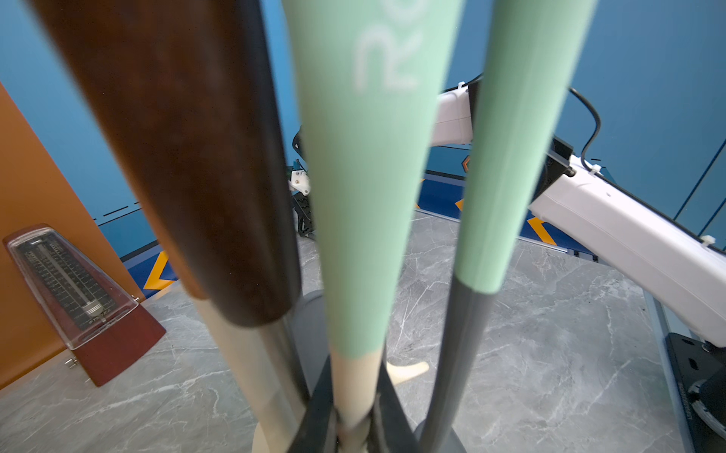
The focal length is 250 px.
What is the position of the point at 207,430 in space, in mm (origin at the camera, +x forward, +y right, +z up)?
(297, -174, -229)

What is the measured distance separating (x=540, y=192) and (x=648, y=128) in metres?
0.357

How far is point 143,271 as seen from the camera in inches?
19.07

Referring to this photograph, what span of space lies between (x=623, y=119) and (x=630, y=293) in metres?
0.282

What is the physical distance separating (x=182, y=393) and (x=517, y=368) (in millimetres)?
441

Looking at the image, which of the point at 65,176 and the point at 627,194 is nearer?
the point at 627,194

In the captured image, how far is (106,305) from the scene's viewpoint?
0.344 metres

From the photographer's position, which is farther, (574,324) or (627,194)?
(574,324)

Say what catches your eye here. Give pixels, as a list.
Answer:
- spatula [365, 196]
- mint handle [511, 176]

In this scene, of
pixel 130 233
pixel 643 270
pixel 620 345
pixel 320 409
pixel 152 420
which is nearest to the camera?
pixel 320 409

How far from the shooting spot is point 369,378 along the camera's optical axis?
0.063 metres

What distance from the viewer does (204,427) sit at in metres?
0.300

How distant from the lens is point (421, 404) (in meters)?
0.306

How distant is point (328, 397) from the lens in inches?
2.86

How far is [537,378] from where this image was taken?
0.320 m

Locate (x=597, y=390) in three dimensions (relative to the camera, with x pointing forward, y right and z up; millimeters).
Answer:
(305, 292, -190)

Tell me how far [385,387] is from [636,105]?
633mm

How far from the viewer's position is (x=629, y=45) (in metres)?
0.415
